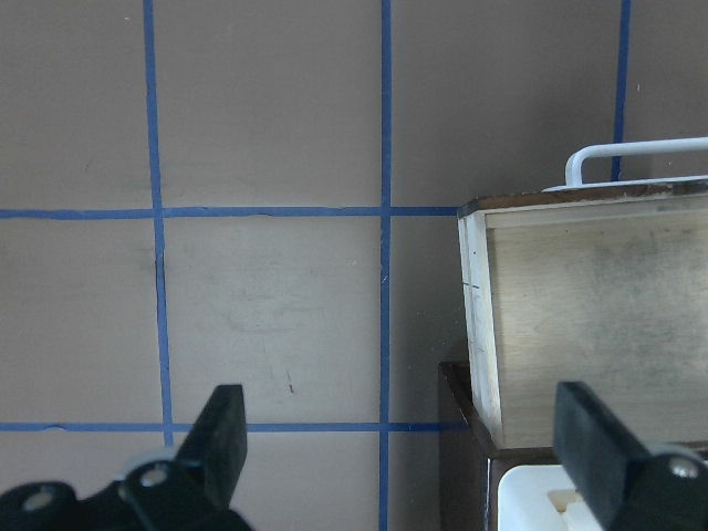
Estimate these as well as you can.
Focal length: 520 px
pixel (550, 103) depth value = 21 inches
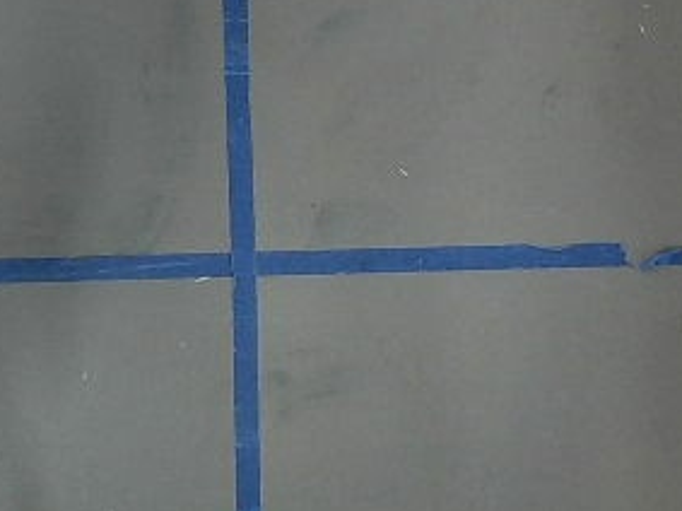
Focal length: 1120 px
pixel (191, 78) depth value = 17 inches
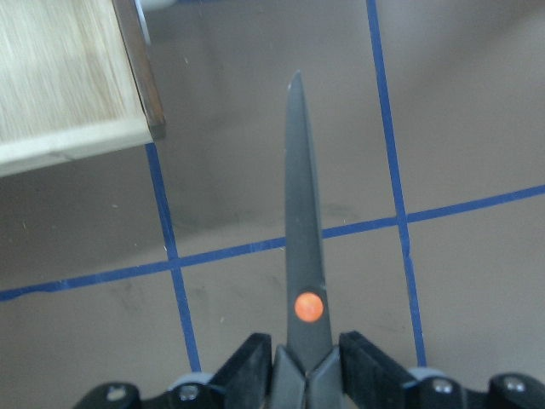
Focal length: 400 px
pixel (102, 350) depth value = 15 inches
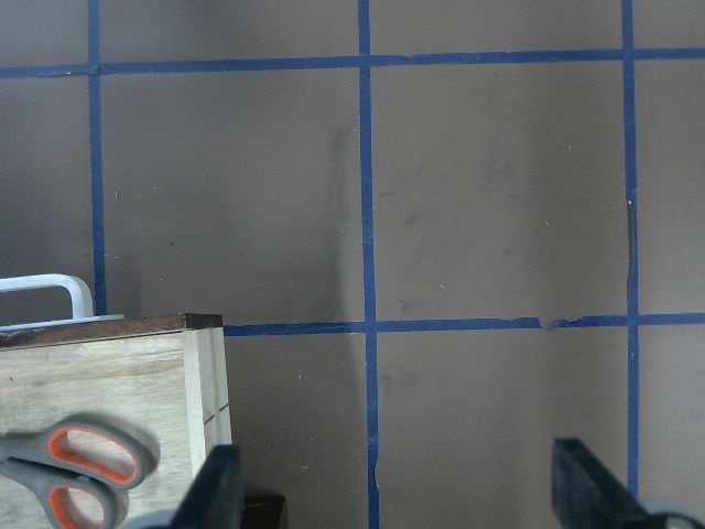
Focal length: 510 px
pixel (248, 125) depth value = 18 inches
